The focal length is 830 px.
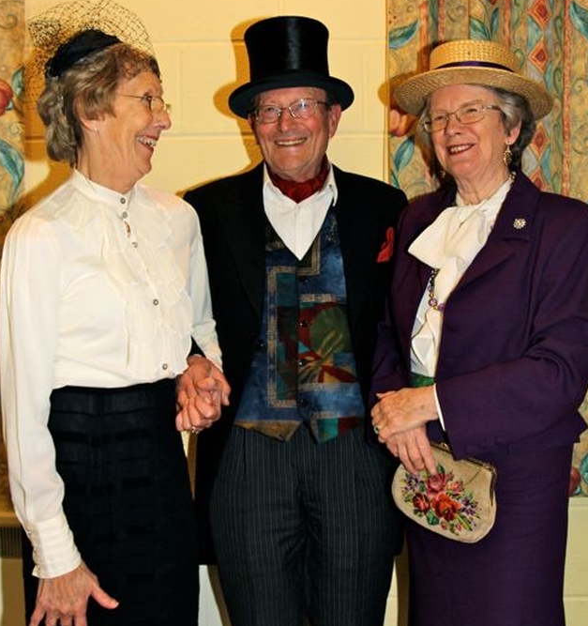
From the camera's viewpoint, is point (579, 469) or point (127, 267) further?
point (579, 469)

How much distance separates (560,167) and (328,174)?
67 centimetres

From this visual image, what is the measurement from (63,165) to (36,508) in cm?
130

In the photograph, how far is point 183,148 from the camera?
2.49 meters

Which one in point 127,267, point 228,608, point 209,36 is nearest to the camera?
point 127,267

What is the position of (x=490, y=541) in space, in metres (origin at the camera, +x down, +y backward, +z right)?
(0.46, -1.68, 0.40)

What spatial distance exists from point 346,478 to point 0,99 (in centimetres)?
146

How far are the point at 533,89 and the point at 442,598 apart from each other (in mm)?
1107

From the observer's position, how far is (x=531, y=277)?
64.7 inches

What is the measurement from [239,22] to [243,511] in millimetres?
1420

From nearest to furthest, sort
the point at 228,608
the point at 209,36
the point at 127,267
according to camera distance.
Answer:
1. the point at 127,267
2. the point at 228,608
3. the point at 209,36

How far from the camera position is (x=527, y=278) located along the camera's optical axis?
1.65m

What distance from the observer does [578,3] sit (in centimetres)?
224

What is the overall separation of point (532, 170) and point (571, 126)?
171 mm

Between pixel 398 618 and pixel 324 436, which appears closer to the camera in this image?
pixel 324 436

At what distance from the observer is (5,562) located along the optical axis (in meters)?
2.55

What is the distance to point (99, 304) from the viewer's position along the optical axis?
1581mm

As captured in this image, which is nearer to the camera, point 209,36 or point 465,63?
point 465,63

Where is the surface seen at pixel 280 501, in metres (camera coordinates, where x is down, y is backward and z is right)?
(0.43, -1.90, -0.03)

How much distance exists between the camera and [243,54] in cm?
246

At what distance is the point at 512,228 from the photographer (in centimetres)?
168

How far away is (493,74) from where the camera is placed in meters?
1.75

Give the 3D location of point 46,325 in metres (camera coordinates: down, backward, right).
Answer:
(0.02, -1.51, -0.45)
